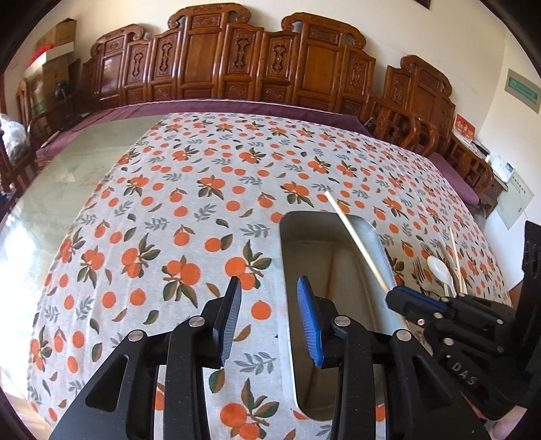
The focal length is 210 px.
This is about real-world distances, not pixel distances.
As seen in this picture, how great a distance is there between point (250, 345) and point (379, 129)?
1.14 m

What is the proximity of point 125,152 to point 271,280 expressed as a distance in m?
0.43

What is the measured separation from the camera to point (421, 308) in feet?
0.38

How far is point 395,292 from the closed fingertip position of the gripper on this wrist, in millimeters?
102

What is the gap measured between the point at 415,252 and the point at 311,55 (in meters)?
1.21

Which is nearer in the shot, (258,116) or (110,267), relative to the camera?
(110,267)

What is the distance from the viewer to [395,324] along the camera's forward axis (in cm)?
17.2

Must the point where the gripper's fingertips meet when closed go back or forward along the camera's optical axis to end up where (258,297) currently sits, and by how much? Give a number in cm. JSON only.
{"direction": "forward", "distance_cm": 8.6}

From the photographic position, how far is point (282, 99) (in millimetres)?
1049

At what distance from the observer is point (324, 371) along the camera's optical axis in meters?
0.17

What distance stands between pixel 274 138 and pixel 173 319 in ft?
1.41

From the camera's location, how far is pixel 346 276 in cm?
24.5

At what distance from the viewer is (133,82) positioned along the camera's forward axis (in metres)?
0.89

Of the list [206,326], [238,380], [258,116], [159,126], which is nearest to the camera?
[206,326]

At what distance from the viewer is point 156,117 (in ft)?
1.67

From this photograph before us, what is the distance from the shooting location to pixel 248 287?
0.729ft

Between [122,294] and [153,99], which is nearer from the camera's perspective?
[122,294]

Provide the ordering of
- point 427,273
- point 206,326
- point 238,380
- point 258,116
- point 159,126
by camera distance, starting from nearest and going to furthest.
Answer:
point 206,326 < point 238,380 < point 427,273 < point 159,126 < point 258,116

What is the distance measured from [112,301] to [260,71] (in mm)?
1259

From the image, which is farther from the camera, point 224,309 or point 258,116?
point 258,116

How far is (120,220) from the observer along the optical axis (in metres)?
0.25

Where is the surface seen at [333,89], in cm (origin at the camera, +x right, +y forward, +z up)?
(37.7, 99.5, 84.3)

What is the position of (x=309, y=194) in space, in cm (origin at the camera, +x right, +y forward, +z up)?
(6.5, 34.1, 6.1)

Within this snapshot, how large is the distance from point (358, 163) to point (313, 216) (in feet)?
0.99

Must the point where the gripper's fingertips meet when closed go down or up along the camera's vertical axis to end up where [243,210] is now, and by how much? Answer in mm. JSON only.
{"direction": "up", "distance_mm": 63}

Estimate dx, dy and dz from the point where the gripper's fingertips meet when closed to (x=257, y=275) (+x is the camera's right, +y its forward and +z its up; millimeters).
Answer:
(-14, 103, -17)

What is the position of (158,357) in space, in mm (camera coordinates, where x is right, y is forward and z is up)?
(-46, 64, -52)
